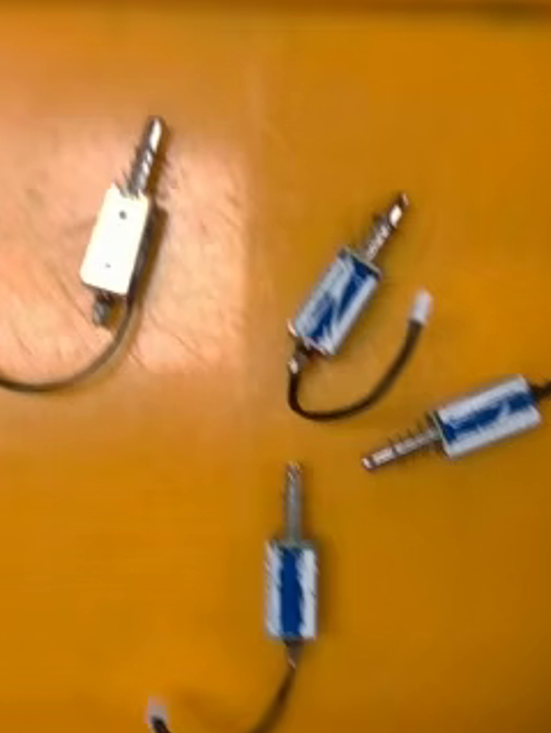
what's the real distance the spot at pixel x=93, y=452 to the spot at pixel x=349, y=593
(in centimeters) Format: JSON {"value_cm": 9.0}
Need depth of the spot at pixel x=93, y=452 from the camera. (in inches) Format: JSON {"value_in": 11.0}
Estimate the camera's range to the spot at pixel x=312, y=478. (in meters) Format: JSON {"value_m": 0.278}
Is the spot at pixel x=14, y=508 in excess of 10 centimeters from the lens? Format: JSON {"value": true}
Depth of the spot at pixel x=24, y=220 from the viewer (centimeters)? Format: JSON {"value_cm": 28.3}
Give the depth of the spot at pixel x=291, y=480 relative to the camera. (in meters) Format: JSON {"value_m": 0.273}
